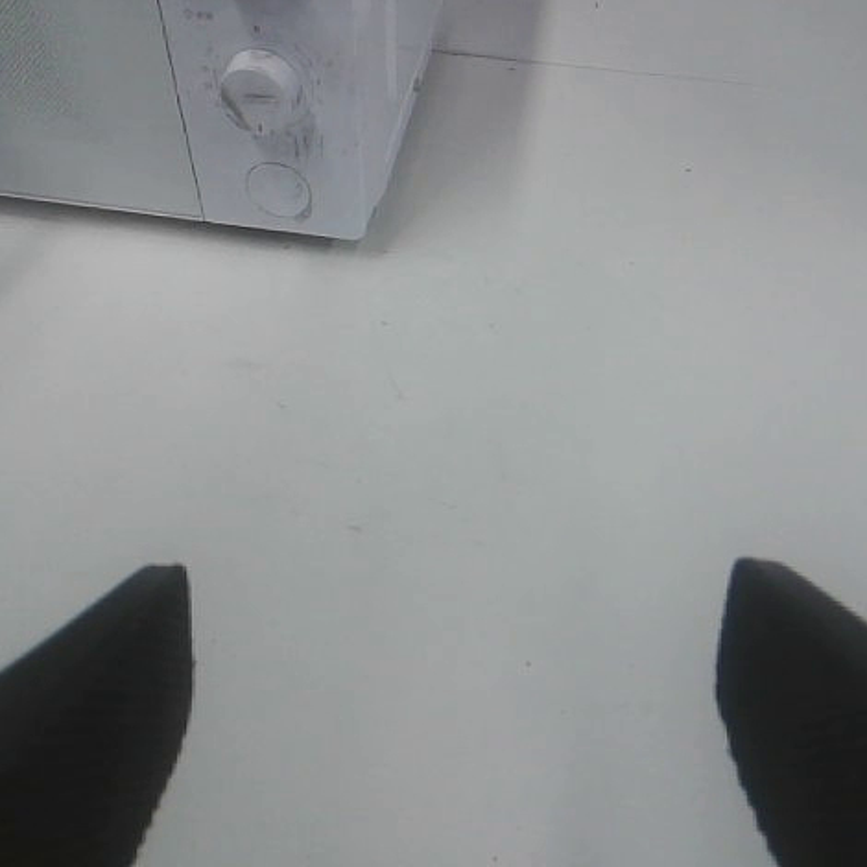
Does the microwave at column 225, row 102 have to move left or right to be centred horizontally in the picture? Right.
hey, quick one: which side does the round button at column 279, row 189 need to scoot toward to be centred horizontally in the picture? Right.
With fingers that open to 20 mm, is the round button too wide for the gripper to close around it? Reply YES or NO. YES.
